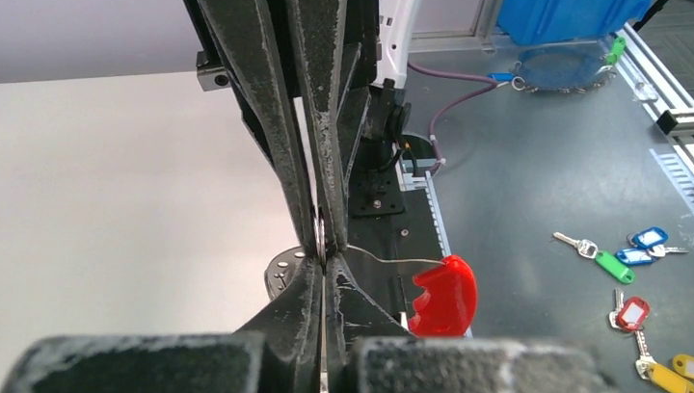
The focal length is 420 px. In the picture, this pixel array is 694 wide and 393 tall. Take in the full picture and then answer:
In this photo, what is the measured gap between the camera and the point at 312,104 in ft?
0.402

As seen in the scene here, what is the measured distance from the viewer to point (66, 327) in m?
0.461

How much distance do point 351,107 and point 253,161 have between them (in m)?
0.470

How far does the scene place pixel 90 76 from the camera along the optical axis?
796 mm

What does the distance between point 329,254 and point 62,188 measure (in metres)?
0.611

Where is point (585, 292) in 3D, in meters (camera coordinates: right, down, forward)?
(0.281, 0.113, 0.494)

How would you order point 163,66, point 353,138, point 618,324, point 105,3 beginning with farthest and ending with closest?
point 163,66 > point 105,3 > point 618,324 > point 353,138

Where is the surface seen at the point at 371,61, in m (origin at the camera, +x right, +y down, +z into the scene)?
(0.010, -0.056, 0.174)

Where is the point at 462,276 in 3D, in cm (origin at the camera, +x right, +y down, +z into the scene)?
(4.5, 3.2, 16.4)

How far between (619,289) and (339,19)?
520mm

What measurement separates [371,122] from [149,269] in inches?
13.03

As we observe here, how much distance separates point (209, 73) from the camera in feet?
0.563

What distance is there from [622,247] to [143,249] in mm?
613

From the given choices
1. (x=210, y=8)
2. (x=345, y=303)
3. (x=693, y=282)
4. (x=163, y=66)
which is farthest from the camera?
(x=163, y=66)

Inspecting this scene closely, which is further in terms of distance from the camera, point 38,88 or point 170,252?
point 38,88

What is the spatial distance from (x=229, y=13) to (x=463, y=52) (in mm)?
731

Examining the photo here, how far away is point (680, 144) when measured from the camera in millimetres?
639

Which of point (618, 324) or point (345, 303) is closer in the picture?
point (345, 303)

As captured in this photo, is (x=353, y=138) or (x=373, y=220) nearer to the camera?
(x=353, y=138)

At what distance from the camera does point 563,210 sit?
0.565m

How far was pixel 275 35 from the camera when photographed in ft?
0.404

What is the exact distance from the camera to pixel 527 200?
0.573m

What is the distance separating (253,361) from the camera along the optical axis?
34 millimetres
